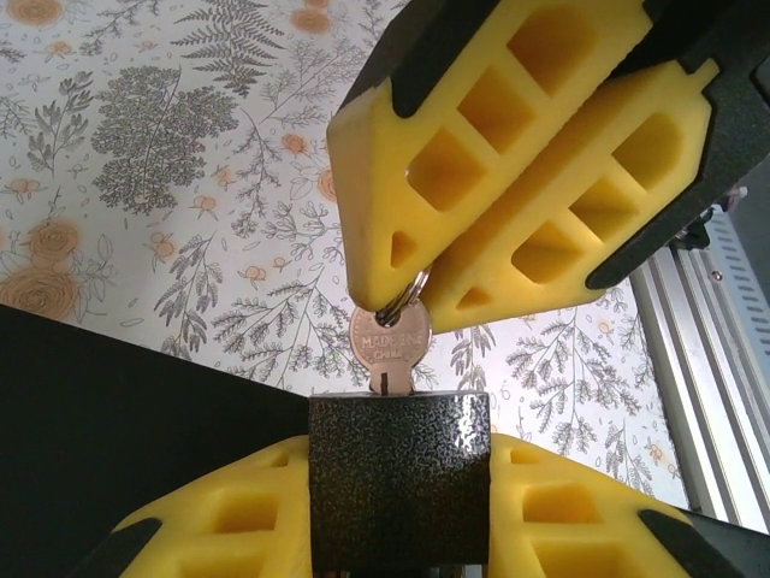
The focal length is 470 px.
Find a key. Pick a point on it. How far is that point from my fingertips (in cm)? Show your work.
Where the fingertips would meet: at (398, 461), depth ≈ 9.4 cm
Key: at (389, 352), depth ≈ 8.6 cm
Ahead = object depth − fingertip depth = 8.6 − 9.4 = -0.8 cm
Right of the fingertips ≈ -0.2 cm
Down from the fingertips ≈ -2.3 cm
Straight-line distance = √(ahead² + right² + down²) = √((-0.8)² + (-0.2)² + (-2.3)²) = 2.4 cm
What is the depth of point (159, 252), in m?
0.314
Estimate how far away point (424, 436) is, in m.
0.077
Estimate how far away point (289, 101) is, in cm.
41.2
